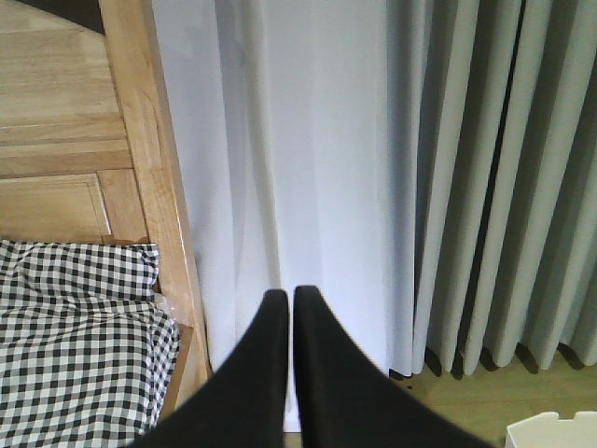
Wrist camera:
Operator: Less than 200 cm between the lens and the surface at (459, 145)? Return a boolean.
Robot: True
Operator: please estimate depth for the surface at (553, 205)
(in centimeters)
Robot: 107.5 cm.
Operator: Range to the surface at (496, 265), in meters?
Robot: 1.118 m.
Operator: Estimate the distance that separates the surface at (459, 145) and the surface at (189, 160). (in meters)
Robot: 0.593 m.
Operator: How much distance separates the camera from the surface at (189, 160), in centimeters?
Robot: 93.5 cm.
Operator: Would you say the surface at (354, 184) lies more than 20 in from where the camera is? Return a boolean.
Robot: True
